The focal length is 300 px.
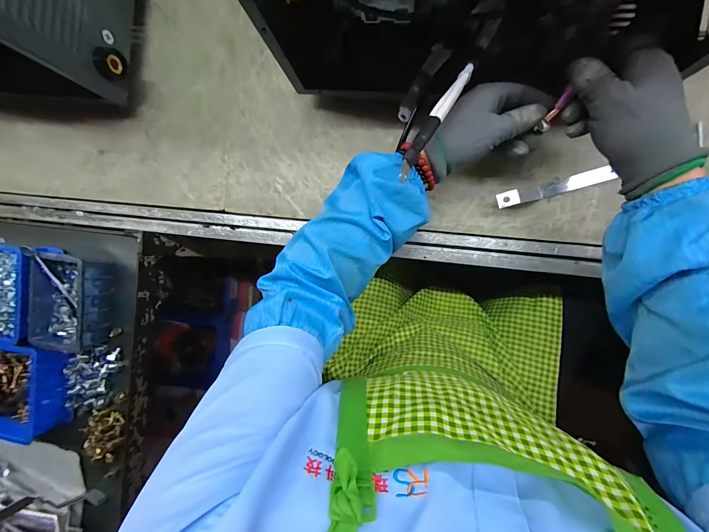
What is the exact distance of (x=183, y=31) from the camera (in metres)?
0.47

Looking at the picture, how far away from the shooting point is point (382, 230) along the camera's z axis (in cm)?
31.6

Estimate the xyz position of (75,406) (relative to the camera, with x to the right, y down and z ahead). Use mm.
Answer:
(-466, 234, 500)

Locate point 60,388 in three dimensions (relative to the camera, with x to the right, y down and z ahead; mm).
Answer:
(-484, 202, 492)

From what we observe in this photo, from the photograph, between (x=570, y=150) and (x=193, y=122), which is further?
(x=193, y=122)

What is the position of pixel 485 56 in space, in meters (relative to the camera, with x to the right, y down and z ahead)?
(0.164, -0.263, 0.375)

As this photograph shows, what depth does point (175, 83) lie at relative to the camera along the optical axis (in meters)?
0.47

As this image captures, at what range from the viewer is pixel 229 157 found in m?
0.46

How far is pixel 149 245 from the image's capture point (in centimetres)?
48.5

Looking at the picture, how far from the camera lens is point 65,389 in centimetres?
49.8

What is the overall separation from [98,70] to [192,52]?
0.429 feet

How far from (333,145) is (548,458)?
424mm

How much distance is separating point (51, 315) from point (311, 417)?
0.52 m

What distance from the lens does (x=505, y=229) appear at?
409mm

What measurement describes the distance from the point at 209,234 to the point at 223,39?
0.30 meters

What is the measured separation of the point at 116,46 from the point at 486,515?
0.67 metres

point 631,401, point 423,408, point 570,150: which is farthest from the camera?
point 570,150

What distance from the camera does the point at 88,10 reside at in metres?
0.38

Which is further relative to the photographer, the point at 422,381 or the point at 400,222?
the point at 400,222

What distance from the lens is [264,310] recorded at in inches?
11.30

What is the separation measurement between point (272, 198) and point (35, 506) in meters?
0.67

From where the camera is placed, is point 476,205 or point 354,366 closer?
point 476,205

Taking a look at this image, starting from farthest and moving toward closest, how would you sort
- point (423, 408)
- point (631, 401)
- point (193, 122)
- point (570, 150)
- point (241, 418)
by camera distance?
point (193, 122)
point (570, 150)
point (631, 401)
point (423, 408)
point (241, 418)
